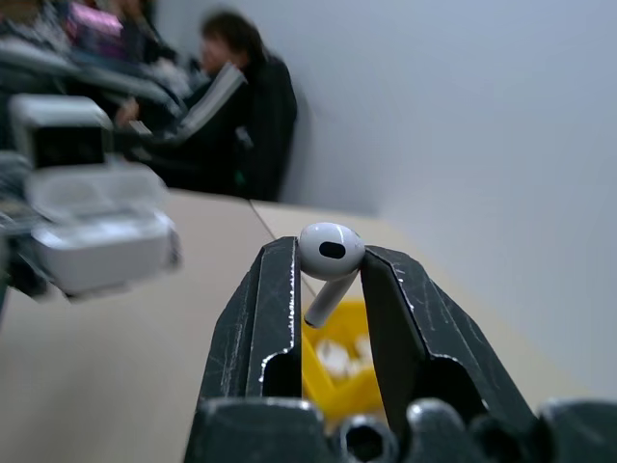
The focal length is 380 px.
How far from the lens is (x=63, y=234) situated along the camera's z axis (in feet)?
0.52

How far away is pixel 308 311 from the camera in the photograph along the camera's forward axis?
12.1 cm

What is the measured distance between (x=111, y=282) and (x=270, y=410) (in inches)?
5.70

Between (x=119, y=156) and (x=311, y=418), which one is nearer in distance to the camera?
(x=311, y=418)

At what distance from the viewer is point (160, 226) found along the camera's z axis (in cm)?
17.5

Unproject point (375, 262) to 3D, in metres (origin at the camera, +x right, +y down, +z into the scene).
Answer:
(0.016, 0.007, 0.088)

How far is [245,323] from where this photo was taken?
6.3cm

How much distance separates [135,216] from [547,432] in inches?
6.99

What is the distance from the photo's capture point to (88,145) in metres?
0.21

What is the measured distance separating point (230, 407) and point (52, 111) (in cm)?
21.0

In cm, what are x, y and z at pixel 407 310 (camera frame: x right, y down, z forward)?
(1.8, 1.4, 6.7)

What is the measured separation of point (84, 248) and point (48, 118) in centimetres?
8.6

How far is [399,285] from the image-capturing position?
0.239ft

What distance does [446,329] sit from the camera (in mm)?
63

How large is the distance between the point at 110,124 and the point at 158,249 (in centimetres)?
9.1

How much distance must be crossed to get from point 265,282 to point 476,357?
3.8 centimetres

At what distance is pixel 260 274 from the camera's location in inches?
2.92

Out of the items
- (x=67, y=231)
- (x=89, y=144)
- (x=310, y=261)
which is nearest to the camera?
(x=310, y=261)

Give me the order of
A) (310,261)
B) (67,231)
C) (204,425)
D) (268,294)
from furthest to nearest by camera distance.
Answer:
(67,231) > (310,261) > (268,294) > (204,425)

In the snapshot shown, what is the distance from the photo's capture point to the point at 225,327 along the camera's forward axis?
63 mm

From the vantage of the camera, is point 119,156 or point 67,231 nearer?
point 67,231

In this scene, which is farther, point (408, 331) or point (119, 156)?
point (119, 156)

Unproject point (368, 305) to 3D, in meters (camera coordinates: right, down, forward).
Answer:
(0.015, 0.018, 0.091)
